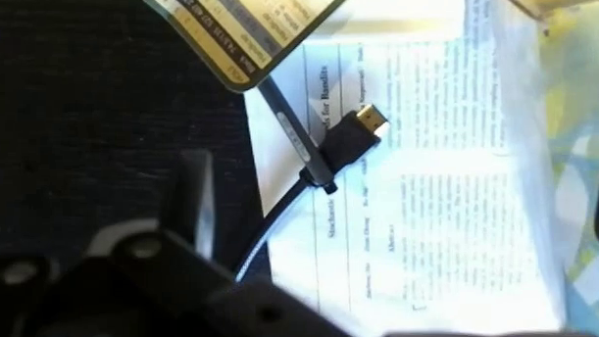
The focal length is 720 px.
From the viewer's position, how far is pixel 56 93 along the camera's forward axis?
354mm

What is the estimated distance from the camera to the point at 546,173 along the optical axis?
0.202m

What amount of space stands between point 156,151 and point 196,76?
1.83 inches

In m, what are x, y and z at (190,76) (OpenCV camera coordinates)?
(-0.053, -0.044, 0.342)

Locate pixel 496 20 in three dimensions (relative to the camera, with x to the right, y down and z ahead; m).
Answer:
(0.080, -0.061, 0.291)

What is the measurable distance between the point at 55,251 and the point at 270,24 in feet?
0.622

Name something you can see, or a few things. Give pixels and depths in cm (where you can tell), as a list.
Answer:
- papers [428, 224]: 35.8 cm
- cable plug [353, 140]

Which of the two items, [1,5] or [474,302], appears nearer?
[1,5]

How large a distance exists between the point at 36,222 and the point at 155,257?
30.1 centimetres

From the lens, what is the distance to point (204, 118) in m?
0.350

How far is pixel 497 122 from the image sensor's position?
1.085 feet

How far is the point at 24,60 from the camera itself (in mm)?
349

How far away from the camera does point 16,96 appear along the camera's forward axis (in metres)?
0.357

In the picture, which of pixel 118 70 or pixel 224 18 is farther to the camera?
pixel 118 70

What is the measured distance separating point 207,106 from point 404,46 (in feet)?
0.325

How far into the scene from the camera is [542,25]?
0.600 feet

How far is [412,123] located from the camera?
0.336 meters

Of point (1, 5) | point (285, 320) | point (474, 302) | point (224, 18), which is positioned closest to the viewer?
point (285, 320)
